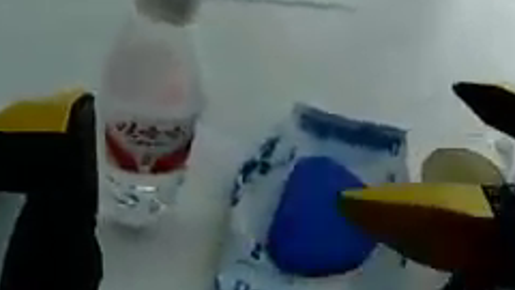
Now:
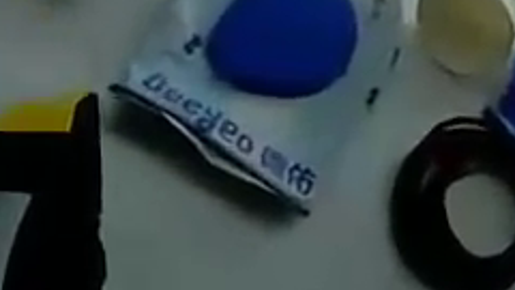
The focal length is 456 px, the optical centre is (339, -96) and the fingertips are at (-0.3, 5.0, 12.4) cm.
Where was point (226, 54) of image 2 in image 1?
[284, 251]
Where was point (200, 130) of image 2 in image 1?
out of view
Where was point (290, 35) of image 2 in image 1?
[328, 224]
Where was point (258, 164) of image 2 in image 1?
out of view
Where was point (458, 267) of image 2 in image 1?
out of view
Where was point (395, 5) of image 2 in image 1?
[404, 181]
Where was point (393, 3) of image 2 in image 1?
[402, 179]
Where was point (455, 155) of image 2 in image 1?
[481, 285]
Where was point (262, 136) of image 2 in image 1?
out of view
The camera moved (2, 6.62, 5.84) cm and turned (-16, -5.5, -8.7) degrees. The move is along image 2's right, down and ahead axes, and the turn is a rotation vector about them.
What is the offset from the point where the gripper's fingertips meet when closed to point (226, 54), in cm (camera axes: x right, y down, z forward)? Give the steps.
Same point in image 1: (284, 251)
Lens distortion: too large to triangulate
Depth: about 21.8 cm
Right of the camera: about -5.8 cm
Down from the camera: about 7.6 cm
Offset = (right, down, depth) - fingertips = (-5.8, 7.6, 21.8) - (-0.3, 5.0, 12.4) = (-5.5, 2.6, 9.4) cm
Between the fingers? no
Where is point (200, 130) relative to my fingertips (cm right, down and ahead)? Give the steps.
Same point in image 1: out of view, so can't triangulate
Depth: about 16.7 cm
Right of the camera: about -5.8 cm
Down from the camera: about 9.4 cm
Offset = (right, down, depth) - fingertips = (-5.8, 9.4, 16.7) - (-0.3, 5.0, 12.4) = (-5.5, 4.4, 4.3) cm
Between the fingers? no
